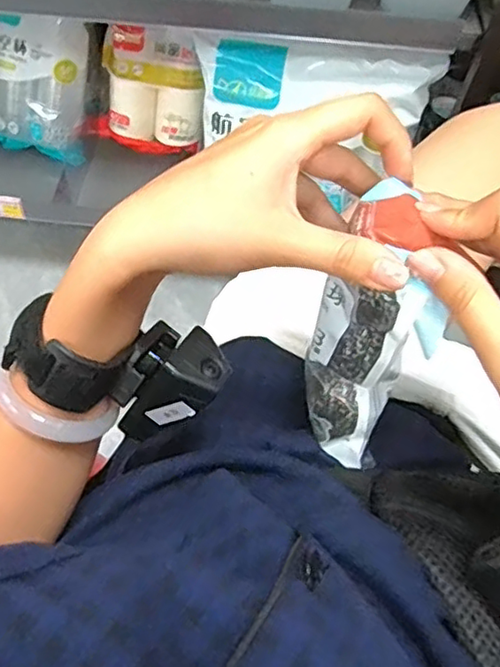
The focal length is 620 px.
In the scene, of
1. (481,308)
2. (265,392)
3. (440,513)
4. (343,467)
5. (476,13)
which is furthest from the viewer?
(476,13)

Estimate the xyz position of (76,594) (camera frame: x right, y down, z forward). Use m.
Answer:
(-0.054, 0.080, 0.195)

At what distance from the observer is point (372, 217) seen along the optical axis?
0.263 m

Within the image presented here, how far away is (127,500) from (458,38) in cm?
56.0

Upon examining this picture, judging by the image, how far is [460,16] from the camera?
63.1cm

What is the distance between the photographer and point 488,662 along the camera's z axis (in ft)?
0.941

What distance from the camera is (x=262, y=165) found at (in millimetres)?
248

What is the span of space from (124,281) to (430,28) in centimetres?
55.6

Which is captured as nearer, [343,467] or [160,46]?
[343,467]

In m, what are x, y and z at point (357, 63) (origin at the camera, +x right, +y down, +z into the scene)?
(0.125, -0.312, 0.700)

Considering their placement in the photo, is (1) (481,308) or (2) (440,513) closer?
(1) (481,308)

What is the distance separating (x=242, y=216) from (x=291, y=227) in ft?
0.067

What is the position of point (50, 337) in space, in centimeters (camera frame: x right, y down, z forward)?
(-9.0, 0.2, 27.5)

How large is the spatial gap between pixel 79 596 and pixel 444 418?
0.266 metres

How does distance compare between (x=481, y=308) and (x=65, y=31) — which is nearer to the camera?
(x=481, y=308)

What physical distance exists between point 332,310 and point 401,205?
0.059 m

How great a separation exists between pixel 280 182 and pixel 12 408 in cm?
17.0

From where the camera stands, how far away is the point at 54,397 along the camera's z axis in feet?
0.929

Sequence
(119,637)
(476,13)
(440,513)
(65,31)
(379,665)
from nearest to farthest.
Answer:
(119,637)
(379,665)
(440,513)
(476,13)
(65,31)

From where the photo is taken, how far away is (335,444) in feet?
1.166

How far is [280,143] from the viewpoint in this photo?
249mm

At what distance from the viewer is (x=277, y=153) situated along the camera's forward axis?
24.9cm

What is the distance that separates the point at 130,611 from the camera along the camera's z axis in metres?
0.196
